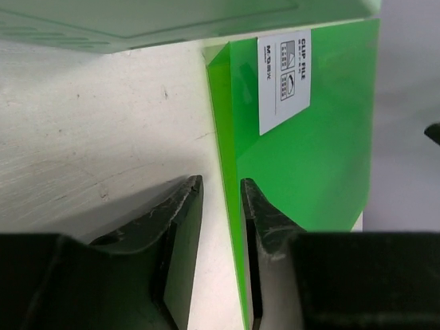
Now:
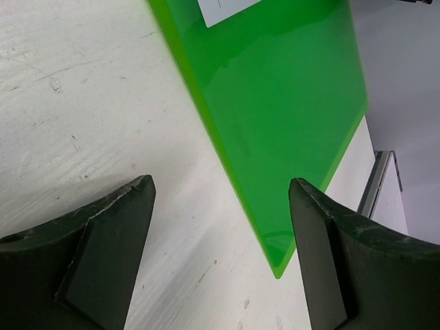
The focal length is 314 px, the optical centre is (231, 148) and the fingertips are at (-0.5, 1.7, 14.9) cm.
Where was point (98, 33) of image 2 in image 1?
[158, 135]
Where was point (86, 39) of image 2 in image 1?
[146, 141]
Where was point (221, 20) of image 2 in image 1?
[272, 127]
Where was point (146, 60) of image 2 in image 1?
[195, 162]
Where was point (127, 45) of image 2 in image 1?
[181, 147]
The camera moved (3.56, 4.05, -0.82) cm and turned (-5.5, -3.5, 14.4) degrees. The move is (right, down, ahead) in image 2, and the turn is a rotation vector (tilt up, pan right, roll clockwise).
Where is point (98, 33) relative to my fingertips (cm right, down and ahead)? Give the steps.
In image 1: (158, 135)
Lens distortion: small
Corrected for the turn = (158, 135) rotated by (5.5, 3.5, -14.4) degrees = (173, 121)
Parallax in y = 121 - 33 = 88 px
Pixels from centre = 121 - 148 = -27 px
Depth = (focal length * move down - pixels from centre * move ahead) / parallax = (314 * 4.05 - (-27) * (-0.82)) / 88 = (1271.7 - 22.14) / 88 = 1249.56 / 88 = 14.2 cm
Right of the camera = (x - centre x) * depth / focal length = (98 - 231) * 14.2 / 314 = -6.0 cm
Down from the camera = (y - centre y) * depth / focal length = (33 - 148) * 14.2 / 314 = -5.2 cm
From the fingertips = (right, down, depth) - fingertips = (-6.0, -5.2, 14.2) - (-0.5, 1.7, 14.9) = (-5.5, -6.9, -0.7) cm
Between the fingers? no
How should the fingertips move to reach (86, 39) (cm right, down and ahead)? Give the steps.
In image 1: (146, 141)
Lens distortion: small
Corrected for the turn = (146, 141) rotated by (5.5, 3.5, -14.4) degrees = (163, 130)
Parallax in y = 130 - 39 = 91 px
Pixels from centre = 130 - 148 = -18 px
Depth = (focal length * move down - pixels from centre * move ahead) / parallax = (314 * 4.05 - (-18) * (-0.82)) / 91 = (1271.7 - 14.76) / 91 = 1256.94 / 91 = 13.8 cm
Right of the camera = (x - centre x) * depth / focal length = (86 - 231) * 13.8 / 314 = -6.4 cm
Down from the camera = (y - centre y) * depth / focal length = (39 - 148) * 13.8 / 314 = -4.8 cm
From the fingertips = (right, down, depth) - fingertips = (-6.4, -4.8, 13.8) - (-0.5, 1.7, 14.9) = (-5.9, -6.5, -1.1) cm
Between the fingers? no
